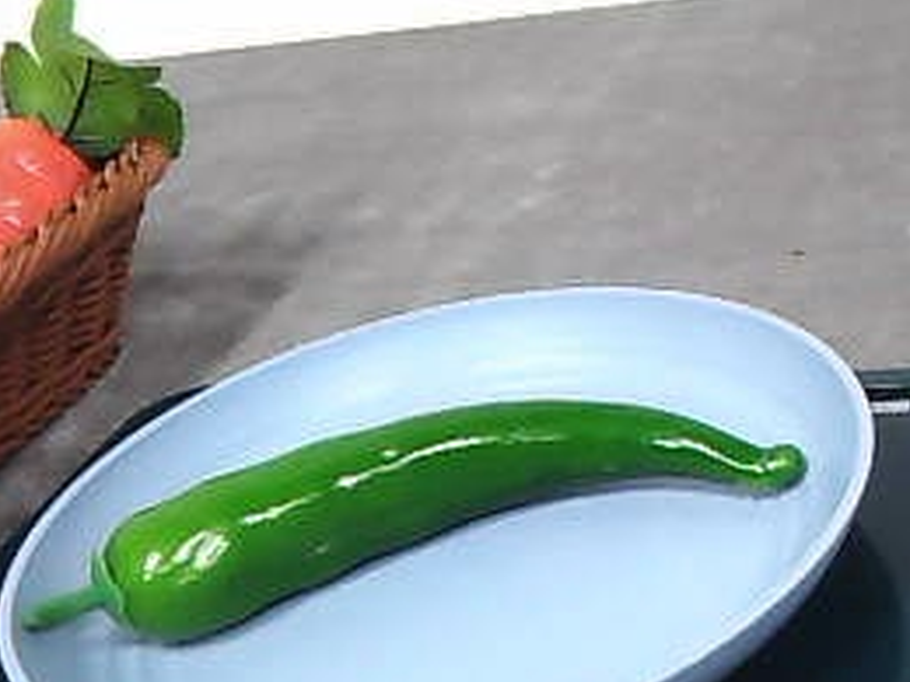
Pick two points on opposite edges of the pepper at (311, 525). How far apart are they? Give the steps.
True span ≈ 14.5 cm
Edges: (88, 582), (706, 425)
Apparent span = √((706 - 88)² + (582 - 425)²) = 638 px
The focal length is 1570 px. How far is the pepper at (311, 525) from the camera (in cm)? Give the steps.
Depth = focal length · true span / apparent span = 1570 · 14.5 / 638 = 35.7 cm
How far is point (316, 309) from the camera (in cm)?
52.9
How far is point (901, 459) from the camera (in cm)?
38.5
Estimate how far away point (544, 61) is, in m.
0.699
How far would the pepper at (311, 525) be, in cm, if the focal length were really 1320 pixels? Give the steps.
Depth = focal length · true span / apparent span = 1320 · 14.5 / 638 = 30.0 cm
